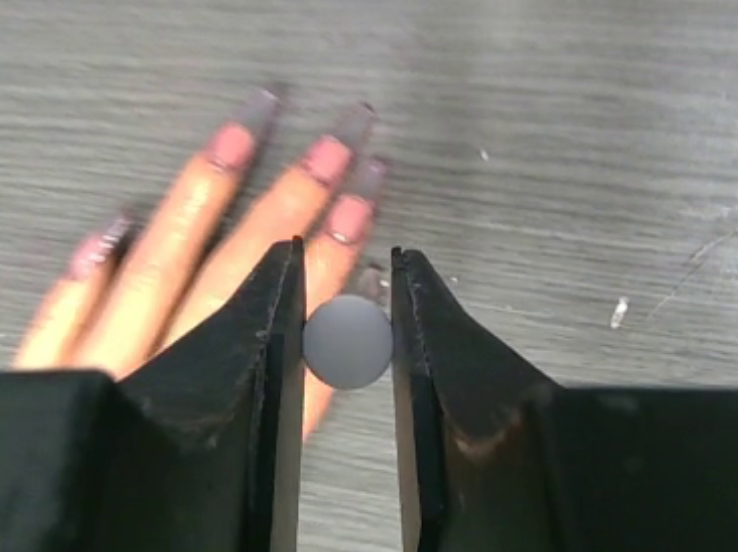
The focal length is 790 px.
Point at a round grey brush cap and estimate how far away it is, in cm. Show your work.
Position in the image: (349, 331)
Edges: (347, 295), (347, 389)
Size in the image = 389 - 295 = 94 px
Real size ≈ 1.4 cm
Distance from the camera = focal length · real size / size in the image = 790 · 1.4 / 94 = 11.8 cm
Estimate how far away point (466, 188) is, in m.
0.208
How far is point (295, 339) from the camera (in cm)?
10.1
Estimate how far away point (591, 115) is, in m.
0.197
